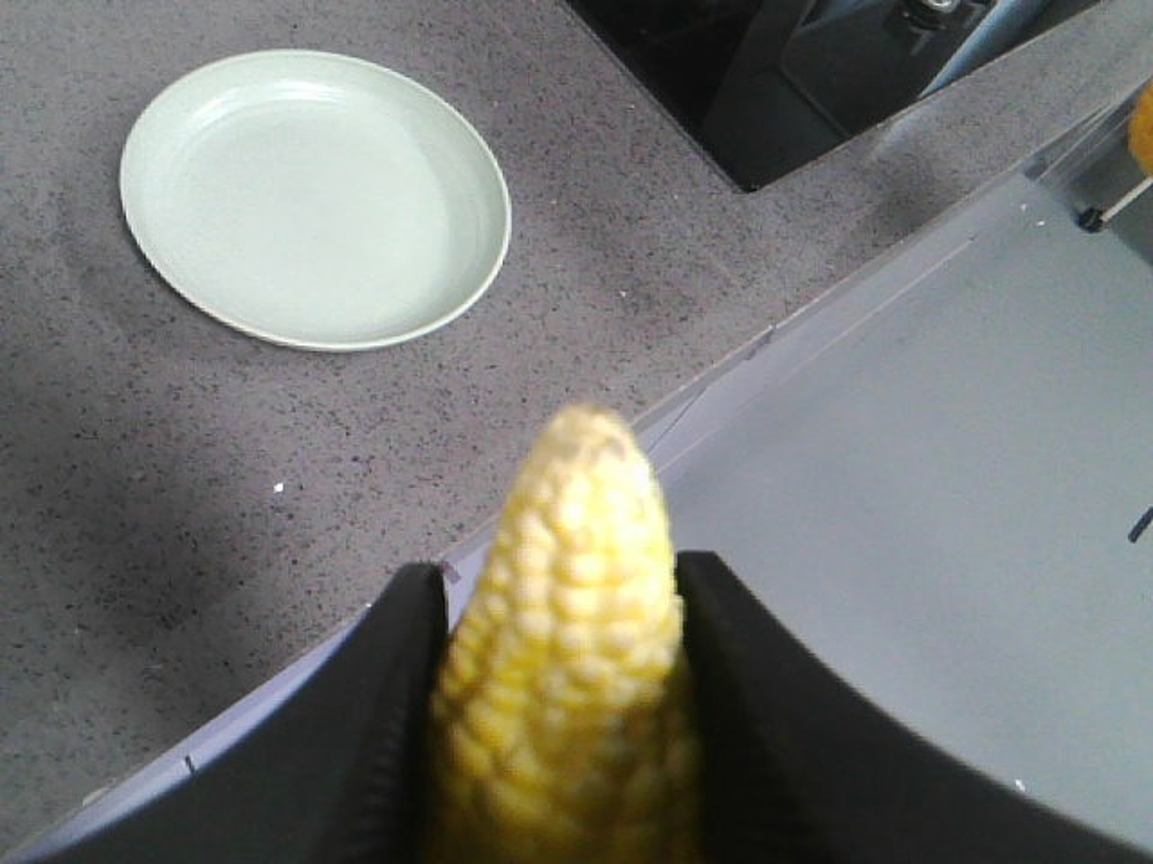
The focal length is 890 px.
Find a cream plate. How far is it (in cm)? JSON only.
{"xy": [307, 189], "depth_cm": 48.6}
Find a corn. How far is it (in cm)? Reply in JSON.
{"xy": [562, 728], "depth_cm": 8.4}
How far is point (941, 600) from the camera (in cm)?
152.7
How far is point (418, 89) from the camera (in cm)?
51.7
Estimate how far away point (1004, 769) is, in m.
1.39
